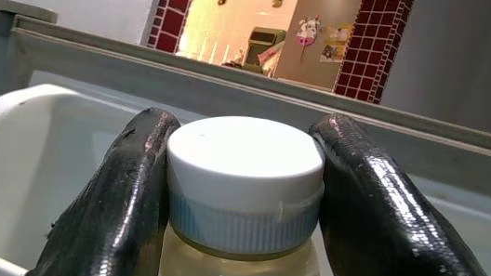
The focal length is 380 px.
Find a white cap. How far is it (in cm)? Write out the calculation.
Location: (245, 175)
Edges: (169, 185), (322, 185)
Size in the image = 322 - 169 = 153 px
Actual size ~ 3.1 cm
Depth = focal length * actual size / size in the image = 380 * 3.1 / 153 = 7.7 cm
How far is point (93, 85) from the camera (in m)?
0.313
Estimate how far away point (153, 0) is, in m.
0.778
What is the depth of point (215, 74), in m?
0.285
